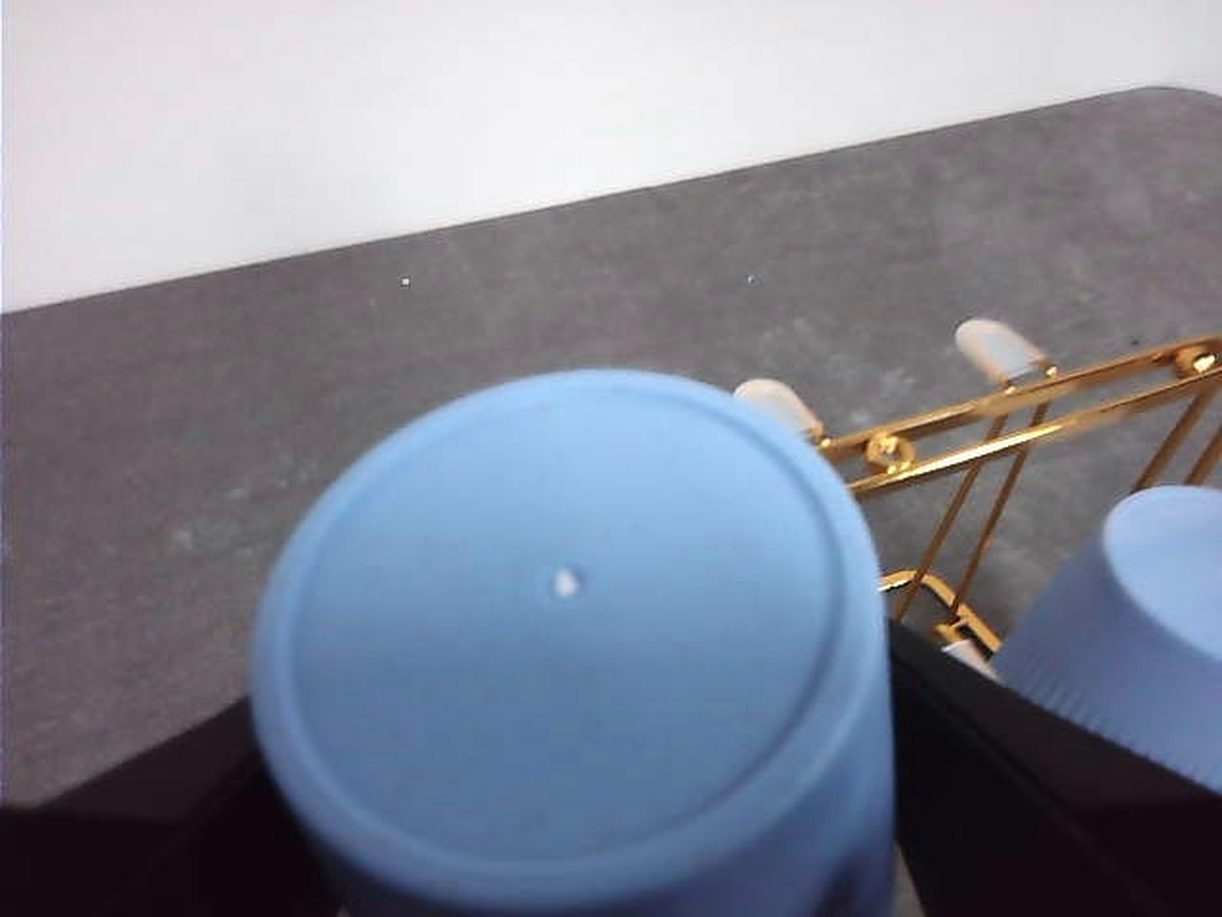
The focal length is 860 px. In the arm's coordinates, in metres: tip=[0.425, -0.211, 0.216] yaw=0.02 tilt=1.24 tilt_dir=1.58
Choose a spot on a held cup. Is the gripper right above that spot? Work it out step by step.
Held cup: pixel (575, 660)
Spot straight below the gripper: (624, 634)
Gap right in the image ≈ -0.005 m
Gap up in the image ≈ -0.037 m
Image right, in the arm's axes = (cos(yaw), sin(yaw)) = (cos(0.02), sin(0.02)) = (1.000, 0.020)
Image up, in the arm's axes = (-sin(yaw), cos(yaw)) = (-0.020, 1.000)
Move = gap right × image right + gap up × image up = -0.005 × (1.000, 0.020) + (-0.037) × (-0.020, 1.000) = (-0.004, -0.037) m
Target = tip + move = (0.425, -0.211) + (-0.004, -0.037) = (0.421, -0.248) m
Distance to move = √((-0.004)² + (-0.037)²) = 0.037 m
Lined up (within 0.02 m)? 0.037 ≥ 0.02, so no
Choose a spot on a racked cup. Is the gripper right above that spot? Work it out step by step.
Racked cup: pixel (1137, 619)
Spot straight below the gripper: (624, 634)
Gap right in the image ≈ 0.124 m
Gap up in the image ≈ 0.051 m
Image right, in the arm's axes = (cos(yaw), sin(yaw)) = (cos(0.02), sin(0.02)) = (1.000, 0.020)
Image up, in the arm's axes = (-sin(yaw), cos(yaw)) = (-0.020, 1.000)
Move = gap right × image right + gap up × image up = 0.124 × (1.000, 0.020) + 0.051 × (-0.020, 1.000) = (0.123, 0.053) m
Target = tip + move = (0.425, -0.211) + (0.123, 0.053) = (0.548, -0.158) m
Distance to move = √(0.123² + 0.053²) = 0.134 m
Lined up (within 0.02 m)? 0.134 ≥ 0.02, so no
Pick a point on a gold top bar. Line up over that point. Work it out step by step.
Gold top bar: pixel (1032, 402)
Spot straight below the gripper: (624, 634)
Gap right in the image ≈ 0.114 m
Gap up in the image ≈ 0.112 m
Image right, in the arm's axes = (cos(yaw), sin(yaw)) = (cos(0.02), sin(0.02)) = (1.000, 0.020)
Image up, in the arm's axes = (-sin(yaw), cos(yaw)) = (-0.020, 1.000)
Move = gap right × image right + gap up × image up = 0.114 × (1.000, 0.020) + 0.112 × (-0.020, 1.000) = (0.112, 0.114) m
Target = tip + move = (0.425, -0.211) + (0.112, 0.114) = (0.537, -0.097) m
Distance to move = √(0.112² + 0.114²) = 0.160 m
Lined up to begin with (within 0.02 m)? 0.160 ≥ 0.02, so no
